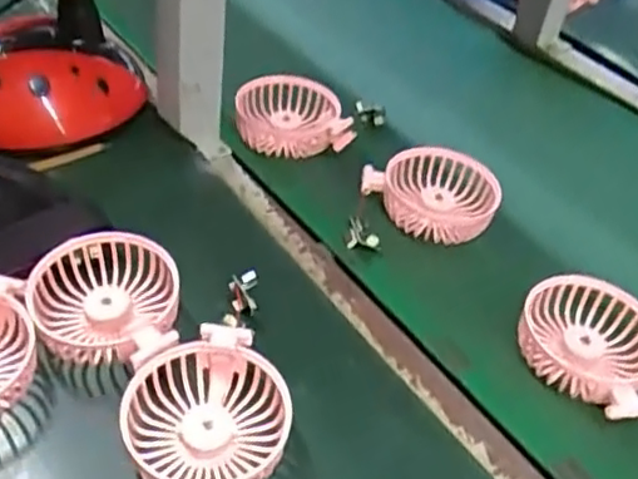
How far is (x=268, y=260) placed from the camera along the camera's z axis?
496 millimetres

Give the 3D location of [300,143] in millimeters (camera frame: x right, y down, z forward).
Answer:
(-16, -81, 625)

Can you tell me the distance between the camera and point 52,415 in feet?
1.42

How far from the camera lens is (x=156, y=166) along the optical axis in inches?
22.64

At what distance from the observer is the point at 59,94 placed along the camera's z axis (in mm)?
596

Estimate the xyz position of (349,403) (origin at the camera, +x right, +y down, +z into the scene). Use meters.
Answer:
(0.018, 0.096, 0.437)

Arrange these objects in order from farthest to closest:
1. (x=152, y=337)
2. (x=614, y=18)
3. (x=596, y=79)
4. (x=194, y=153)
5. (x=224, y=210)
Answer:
(x=614, y=18)
(x=596, y=79)
(x=194, y=153)
(x=224, y=210)
(x=152, y=337)

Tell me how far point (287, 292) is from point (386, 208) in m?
0.13

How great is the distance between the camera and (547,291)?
513 mm

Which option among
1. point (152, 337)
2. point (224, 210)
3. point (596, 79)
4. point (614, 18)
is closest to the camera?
point (152, 337)

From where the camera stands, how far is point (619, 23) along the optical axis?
103.4 cm

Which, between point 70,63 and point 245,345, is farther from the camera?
point 70,63

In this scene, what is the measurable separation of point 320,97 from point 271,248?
8.29 inches

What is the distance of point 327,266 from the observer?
1.791ft

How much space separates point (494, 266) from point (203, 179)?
8.89 inches

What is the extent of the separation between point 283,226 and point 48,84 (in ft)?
0.73

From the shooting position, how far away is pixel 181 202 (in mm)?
535

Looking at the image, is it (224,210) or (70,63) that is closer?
(224,210)

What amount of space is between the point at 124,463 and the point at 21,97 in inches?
12.58

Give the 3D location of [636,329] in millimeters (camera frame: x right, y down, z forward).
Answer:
(210, 59, 496)

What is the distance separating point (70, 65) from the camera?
0.58m

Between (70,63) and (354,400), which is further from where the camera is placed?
(70,63)

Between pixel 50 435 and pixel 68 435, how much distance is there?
1.0cm
